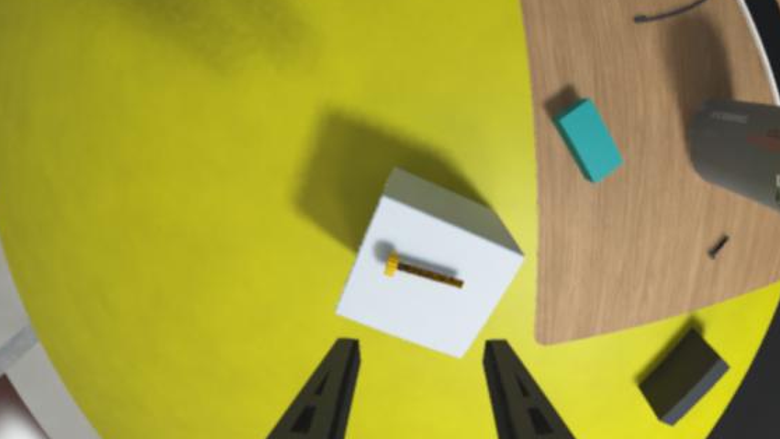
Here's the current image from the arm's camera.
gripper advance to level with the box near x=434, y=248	8.5 centimeters.
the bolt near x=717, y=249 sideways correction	28.6 centimeters to the right.
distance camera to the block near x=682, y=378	26.1 centimeters.
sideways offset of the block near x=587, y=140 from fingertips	11.1 centimeters to the right.
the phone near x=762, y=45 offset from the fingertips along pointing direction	15.2 centimeters.
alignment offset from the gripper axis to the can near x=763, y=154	21.8 centimeters to the right, then 6.0 centimeters up.
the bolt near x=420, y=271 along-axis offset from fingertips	7.7 centimeters.
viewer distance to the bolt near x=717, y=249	24.7 centimeters.
